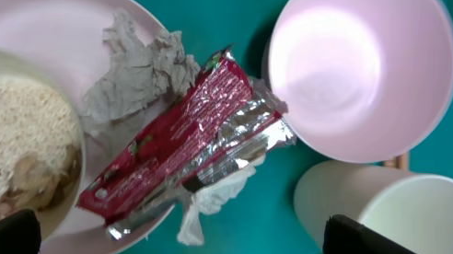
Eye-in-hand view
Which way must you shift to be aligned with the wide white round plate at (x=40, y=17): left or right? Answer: left
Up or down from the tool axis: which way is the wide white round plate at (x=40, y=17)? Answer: up
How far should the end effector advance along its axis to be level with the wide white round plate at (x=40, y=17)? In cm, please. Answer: 13.5 cm
